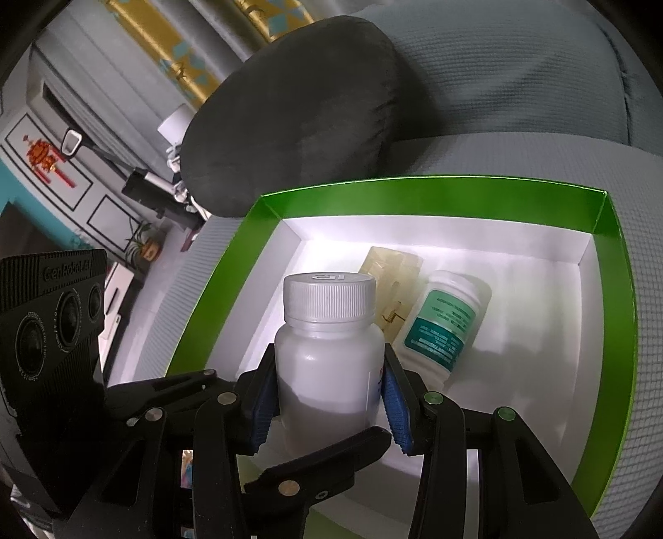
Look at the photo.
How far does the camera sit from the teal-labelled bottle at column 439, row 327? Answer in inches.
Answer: Looking through the camera, the teal-labelled bottle at column 439, row 327 is about 4.7 in away.
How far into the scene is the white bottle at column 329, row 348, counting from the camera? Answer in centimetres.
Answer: The white bottle at column 329, row 348 appears at a camera distance of 8.0 cm.
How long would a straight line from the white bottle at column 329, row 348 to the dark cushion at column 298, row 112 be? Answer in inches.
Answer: Taking depth into account, the white bottle at column 329, row 348 and the dark cushion at column 298, row 112 are 9.3 in apart.
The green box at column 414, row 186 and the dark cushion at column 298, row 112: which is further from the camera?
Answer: In this photo, of the green box at column 414, row 186 and the dark cushion at column 298, row 112, the more distant one is the dark cushion.
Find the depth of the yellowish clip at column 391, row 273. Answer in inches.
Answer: Measured from the camera, the yellowish clip at column 391, row 273 is 6.5 in away.
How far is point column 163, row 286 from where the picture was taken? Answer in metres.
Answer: From the lens, point column 163, row 286 is about 1.466 m away.
